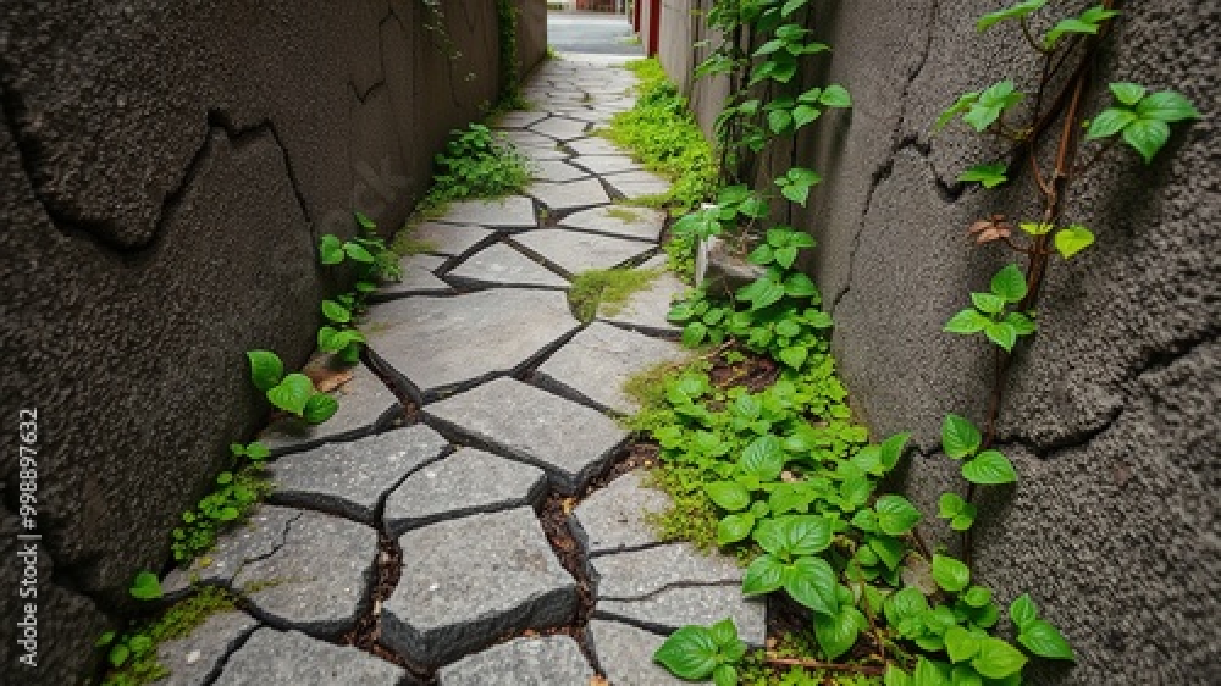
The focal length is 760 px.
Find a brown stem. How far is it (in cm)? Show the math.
Pixel: (826, 665)
Opposite edges: (768, 660), (885, 672)
Apparent size = sqrt((885 - 768)^2 + (672 - 660)^2) = 118 px
Actual size ≈ 14.5 cm
Depth = focal length * actual size / apparent size = 760 * 14.5 / 118 = 93.4 cm
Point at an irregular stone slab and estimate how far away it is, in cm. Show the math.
Pixel: (467, 333)
Opposite edges: (369, 345), (575, 321)
Apparent size = sqrt((575 - 369)^2 + (345 - 321)^2) = 207 px
Actual size ≈ 43.5 cm
Depth = focal length * actual size / apparent size = 760 * 43.5 / 207 = 159.7 cm
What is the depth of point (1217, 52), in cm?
68.0
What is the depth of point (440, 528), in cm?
109.9
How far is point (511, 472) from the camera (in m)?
1.202
